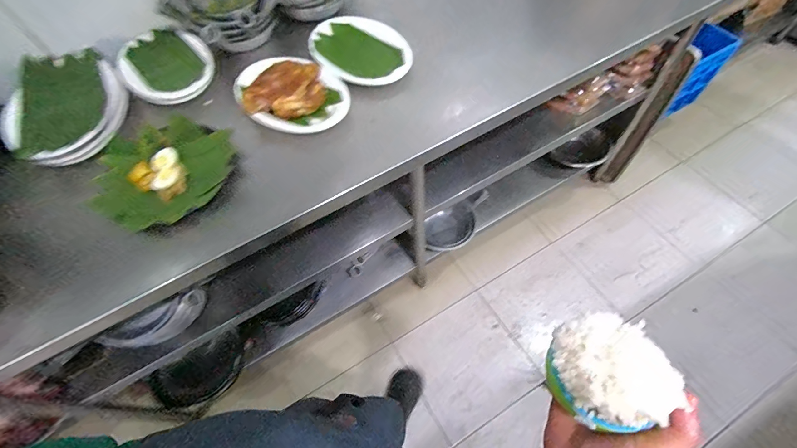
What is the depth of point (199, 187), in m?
0.727
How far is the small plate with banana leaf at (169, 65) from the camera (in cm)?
91.0
